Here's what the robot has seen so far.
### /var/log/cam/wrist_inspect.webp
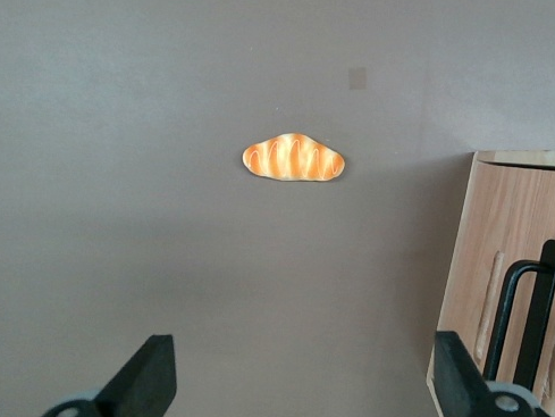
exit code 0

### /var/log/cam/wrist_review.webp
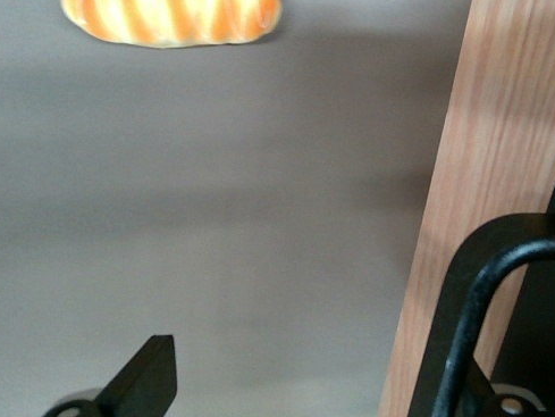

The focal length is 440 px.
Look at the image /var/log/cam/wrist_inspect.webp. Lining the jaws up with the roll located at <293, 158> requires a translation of 4.0 cm left and 0.8 cm up.
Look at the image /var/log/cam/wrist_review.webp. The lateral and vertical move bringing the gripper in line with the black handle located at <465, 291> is 4.8 cm right and 2.8 cm up.
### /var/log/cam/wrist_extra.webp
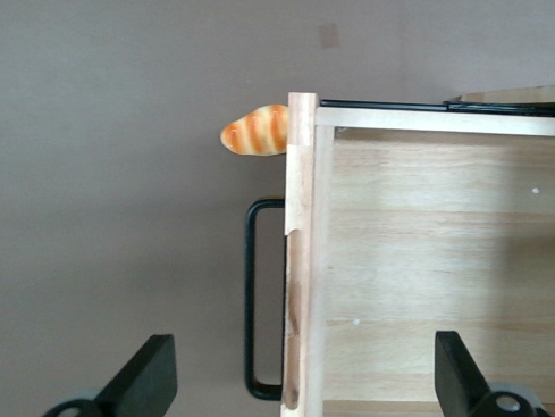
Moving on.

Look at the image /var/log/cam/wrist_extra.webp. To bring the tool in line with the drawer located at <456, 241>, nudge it right.
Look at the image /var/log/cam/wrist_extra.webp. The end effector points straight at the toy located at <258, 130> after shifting 8.1 cm left and 4.7 cm up.
